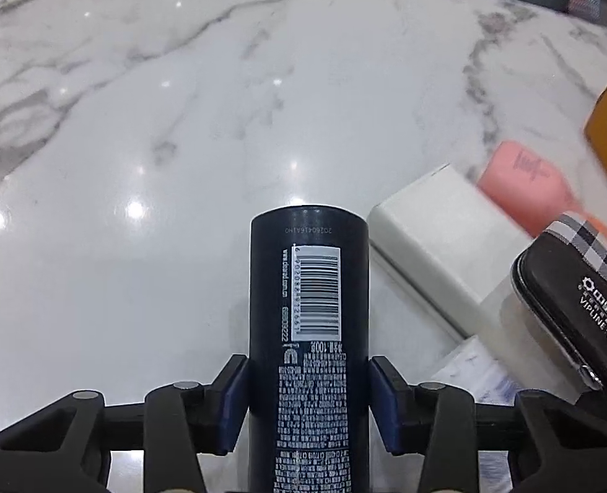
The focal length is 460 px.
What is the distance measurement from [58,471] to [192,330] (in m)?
0.140

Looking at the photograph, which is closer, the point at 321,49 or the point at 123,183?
the point at 123,183

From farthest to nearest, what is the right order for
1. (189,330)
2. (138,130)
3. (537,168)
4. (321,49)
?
(321,49) > (138,130) > (537,168) > (189,330)

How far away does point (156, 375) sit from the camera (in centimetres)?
18.6

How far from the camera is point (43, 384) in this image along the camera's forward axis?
0.176m

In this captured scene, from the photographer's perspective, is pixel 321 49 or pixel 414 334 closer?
pixel 414 334

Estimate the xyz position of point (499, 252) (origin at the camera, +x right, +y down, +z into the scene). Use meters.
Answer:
(0.092, 0.002, 0.203)

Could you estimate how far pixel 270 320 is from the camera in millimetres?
142

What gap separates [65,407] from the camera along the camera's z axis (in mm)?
85

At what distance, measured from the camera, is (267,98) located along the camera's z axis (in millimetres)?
292

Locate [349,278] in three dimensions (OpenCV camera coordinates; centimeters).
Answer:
(1.5, 1.0, 14.7)

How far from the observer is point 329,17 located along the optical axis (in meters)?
0.365

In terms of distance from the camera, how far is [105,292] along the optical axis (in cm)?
20.5

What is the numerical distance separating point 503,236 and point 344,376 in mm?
122

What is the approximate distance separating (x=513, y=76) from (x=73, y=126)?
1.139 ft

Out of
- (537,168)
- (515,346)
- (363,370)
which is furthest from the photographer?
(537,168)

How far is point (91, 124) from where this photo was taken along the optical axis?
0.265 metres

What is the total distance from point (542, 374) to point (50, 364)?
8.49 inches

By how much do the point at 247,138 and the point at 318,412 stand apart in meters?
0.185

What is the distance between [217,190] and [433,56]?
0.225 meters

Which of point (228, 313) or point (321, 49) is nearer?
point (228, 313)

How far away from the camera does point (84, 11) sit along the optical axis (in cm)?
34.7

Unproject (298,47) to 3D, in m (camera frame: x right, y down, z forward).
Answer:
(-0.005, -0.152, 0.332)
